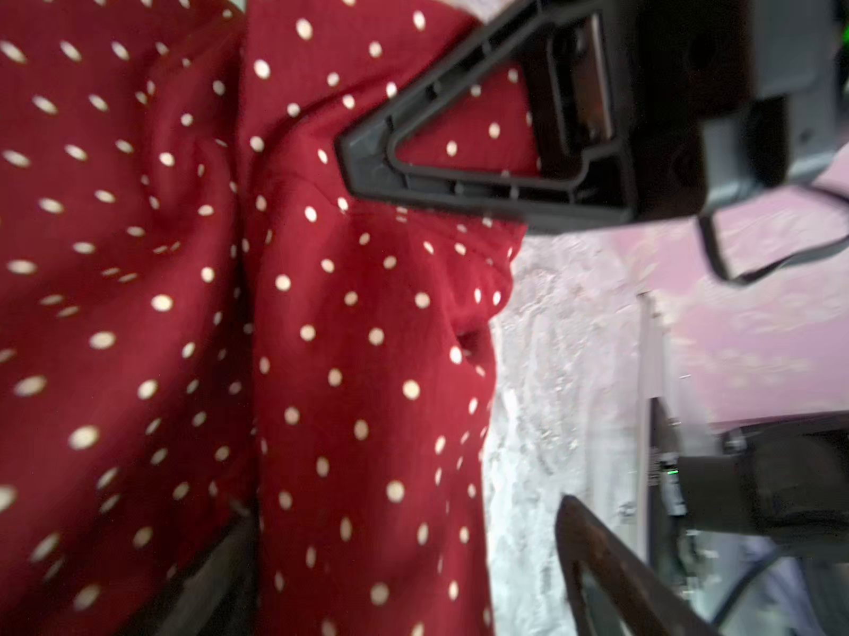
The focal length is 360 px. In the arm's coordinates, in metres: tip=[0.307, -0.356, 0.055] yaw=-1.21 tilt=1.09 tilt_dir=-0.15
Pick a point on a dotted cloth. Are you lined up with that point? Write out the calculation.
Dotted cloth: at (191, 332)
Where the gripper would land, going straight down: (331, 506)
Offset right in the image ≈ -0.057 m
Offset up in the image ≈ 0.039 m
Image right, in the arm's axes = (cos(yaw), sin(yaw)) = (cos(-1.21), sin(-1.21)) = (0.353, -0.936)
Image up, in the arm's axes = (-sin(yaw), cos(yaw)) = (0.936, 0.353)
Move = offset right × image right + offset up × image up = -0.057 × (0.353, -0.936) + 0.039 × (0.936, 0.353) = (0.016, 0.067) m
New position = tip + move = (0.307, -0.356) + (0.016, 0.067) = (0.323, -0.289) m
Distance to move = √(0.016² + 0.067²) = 0.069 m
Lined up (within 0.02 m)? 0.069 ≥ 0.02, so no
